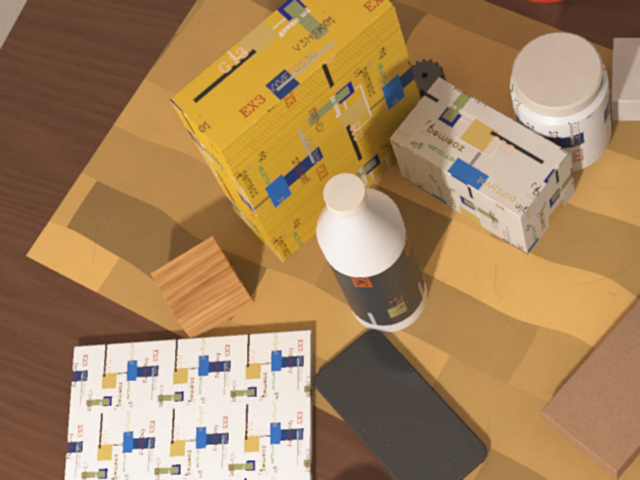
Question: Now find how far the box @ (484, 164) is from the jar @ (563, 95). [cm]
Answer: 8.3

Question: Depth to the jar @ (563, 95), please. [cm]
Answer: 118.2

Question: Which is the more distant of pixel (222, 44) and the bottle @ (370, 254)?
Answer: pixel (222, 44)

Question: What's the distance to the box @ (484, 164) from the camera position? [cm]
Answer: 121.2

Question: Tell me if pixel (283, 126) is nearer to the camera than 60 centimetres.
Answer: No.

